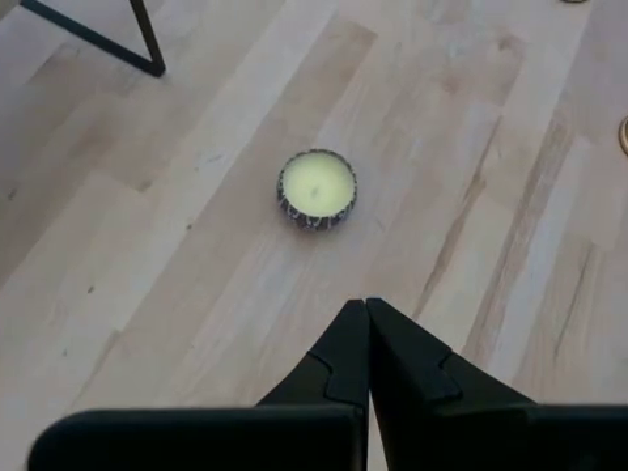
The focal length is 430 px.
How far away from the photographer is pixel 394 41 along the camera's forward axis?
0.416 m

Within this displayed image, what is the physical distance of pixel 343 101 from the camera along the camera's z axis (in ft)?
1.275

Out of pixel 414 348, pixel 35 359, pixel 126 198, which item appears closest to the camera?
pixel 414 348

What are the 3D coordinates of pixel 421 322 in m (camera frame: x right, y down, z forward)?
(0.086, 0.069, 0.335)

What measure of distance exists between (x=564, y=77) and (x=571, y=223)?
0.520 ft

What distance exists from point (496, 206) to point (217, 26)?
305 millimetres

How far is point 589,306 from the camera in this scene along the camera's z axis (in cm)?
35.3

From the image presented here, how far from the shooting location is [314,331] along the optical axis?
324mm

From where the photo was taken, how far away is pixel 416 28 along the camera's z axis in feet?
1.389

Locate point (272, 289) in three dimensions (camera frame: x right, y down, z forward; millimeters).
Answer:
(-32, 42, 331)

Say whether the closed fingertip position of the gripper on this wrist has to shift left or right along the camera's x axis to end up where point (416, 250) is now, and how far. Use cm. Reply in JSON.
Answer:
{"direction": "right", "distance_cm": 7.4}

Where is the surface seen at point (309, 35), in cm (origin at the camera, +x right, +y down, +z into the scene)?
(-0.4, -19.1, 40.7)

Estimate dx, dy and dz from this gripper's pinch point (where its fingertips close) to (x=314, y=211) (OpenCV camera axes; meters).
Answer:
(-0.011, -0.038, 0.212)

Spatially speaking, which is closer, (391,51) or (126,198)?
(126,198)

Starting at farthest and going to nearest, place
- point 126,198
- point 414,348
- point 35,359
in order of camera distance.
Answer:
point 126,198, point 35,359, point 414,348

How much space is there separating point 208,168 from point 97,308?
0.138 metres

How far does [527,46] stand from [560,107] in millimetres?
75

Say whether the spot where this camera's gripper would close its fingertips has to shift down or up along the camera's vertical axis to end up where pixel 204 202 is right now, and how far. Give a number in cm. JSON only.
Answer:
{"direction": "up", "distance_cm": 4.7}

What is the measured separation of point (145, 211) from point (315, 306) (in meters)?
0.155

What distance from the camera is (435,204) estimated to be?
0.367 meters

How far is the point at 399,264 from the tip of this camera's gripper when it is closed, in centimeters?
24.5

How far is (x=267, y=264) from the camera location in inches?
13.23

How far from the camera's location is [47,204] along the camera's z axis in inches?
13.10

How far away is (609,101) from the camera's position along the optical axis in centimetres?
42.1

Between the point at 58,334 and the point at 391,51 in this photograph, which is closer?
the point at 58,334

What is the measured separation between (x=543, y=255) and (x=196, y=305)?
29.3cm

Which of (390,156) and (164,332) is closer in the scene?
(164,332)
